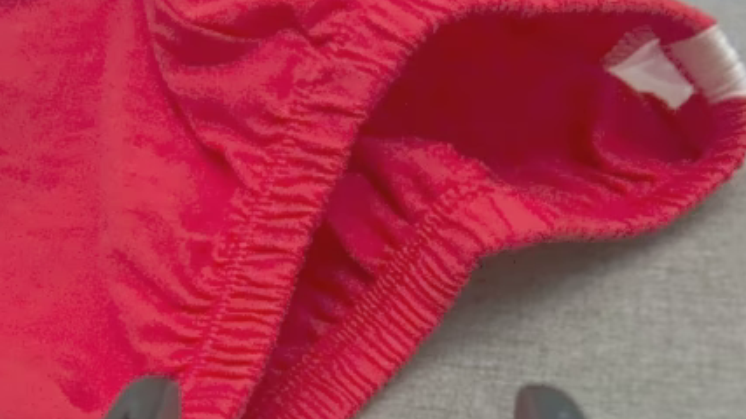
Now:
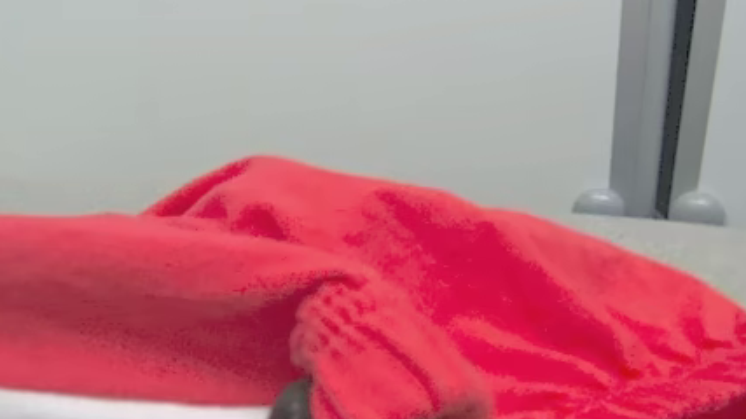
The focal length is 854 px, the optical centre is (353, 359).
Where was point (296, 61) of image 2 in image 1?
out of view
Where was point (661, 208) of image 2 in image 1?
out of view
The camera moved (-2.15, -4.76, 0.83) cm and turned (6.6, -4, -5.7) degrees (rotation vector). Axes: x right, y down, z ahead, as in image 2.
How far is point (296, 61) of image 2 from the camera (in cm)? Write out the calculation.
Same point in image 1: out of view, so can't triangulate
Estimated depth ≈ 68.0 cm
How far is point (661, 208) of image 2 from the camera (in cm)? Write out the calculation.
Same point in image 1: out of view, so can't triangulate
Estimated depth ≈ 64.0 cm
